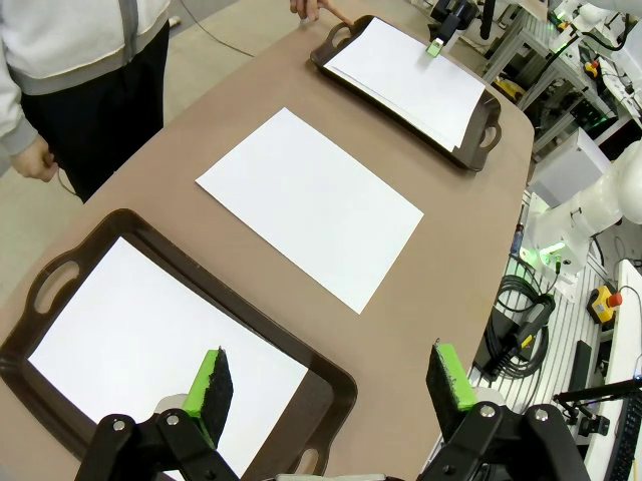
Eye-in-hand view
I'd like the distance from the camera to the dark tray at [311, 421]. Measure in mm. 409 mm.
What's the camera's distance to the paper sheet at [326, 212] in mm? 529 mm.
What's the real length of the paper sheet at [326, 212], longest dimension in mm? 293 mm.
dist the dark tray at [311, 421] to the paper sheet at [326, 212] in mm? 291 mm.
